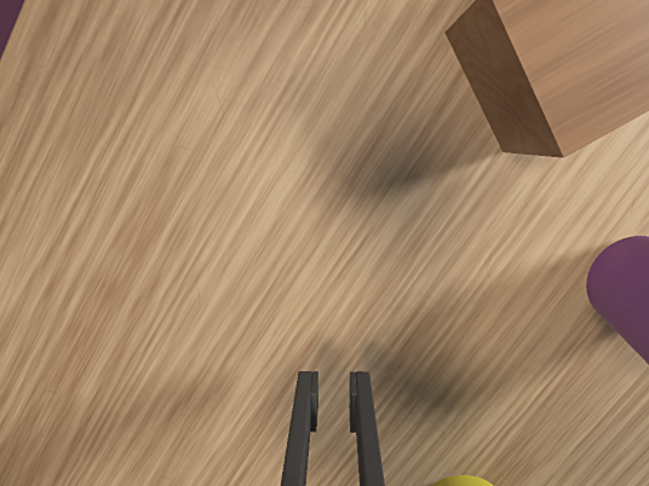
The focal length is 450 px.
distance camera to the spot at <91, 241> (cm) = 22.7
camera-nearest of the spot at <359, 318> and the block at <586, 48> = block at <586, 48>
camera-to-spot at <263, 455> distance (cm) = 25.2
the spot at <143, 452> range from camera (cm) = 25.5
range to the spot at <377, 224> (cm) = 21.9
Euclidean the spot at <377, 224>–the block at <586, 48> (cm) = 11.0
the spot at <325, 35> depth from viewpoint (cm) = 20.1
depth to the spot at <400, 295> (cm) = 22.7
